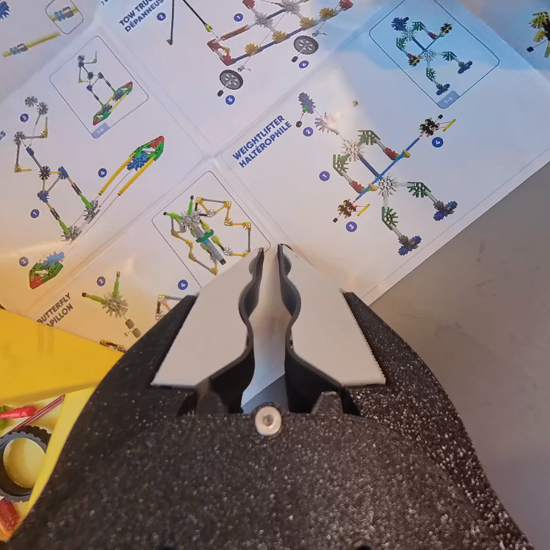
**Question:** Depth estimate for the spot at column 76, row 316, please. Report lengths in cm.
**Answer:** About 16.4 cm

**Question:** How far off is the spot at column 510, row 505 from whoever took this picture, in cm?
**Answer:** About 12.8 cm

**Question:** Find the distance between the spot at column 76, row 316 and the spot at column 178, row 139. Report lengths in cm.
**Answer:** About 14.5 cm

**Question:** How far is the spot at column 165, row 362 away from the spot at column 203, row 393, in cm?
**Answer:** About 1.6 cm

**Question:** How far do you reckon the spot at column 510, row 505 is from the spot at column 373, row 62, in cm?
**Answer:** About 28.2 cm

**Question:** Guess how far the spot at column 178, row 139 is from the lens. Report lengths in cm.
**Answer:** About 16.6 cm

